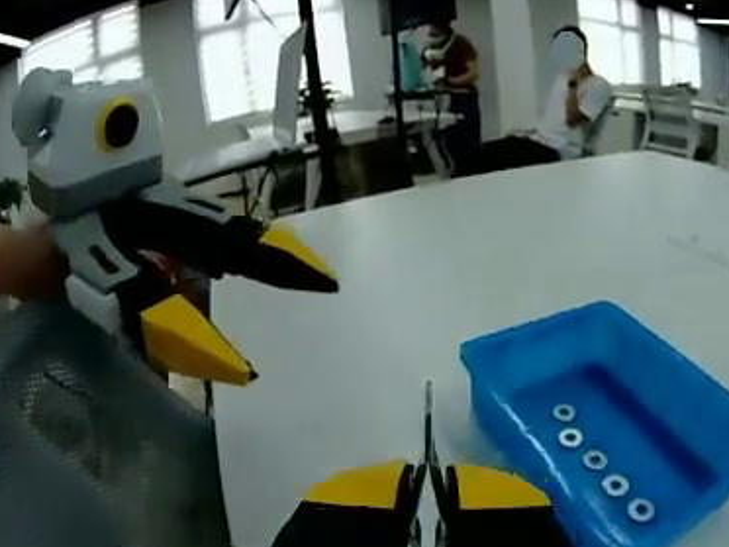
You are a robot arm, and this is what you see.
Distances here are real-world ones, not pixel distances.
Q: How far is the point at (659, 373) from the point at (285, 497)?
A: 9.6 in
Q: Work out whether the point at (663, 44) or the point at (445, 108) is the more distant one.
A: The point at (663, 44)
Q: I need the actual distance from the point at (436, 206) to the point at (663, 44), not the on-screen one.
A: 247.6 in
Q: Using depth, how far is the point at (682, 146) from the point at (445, 108)?
A: 63.9 in
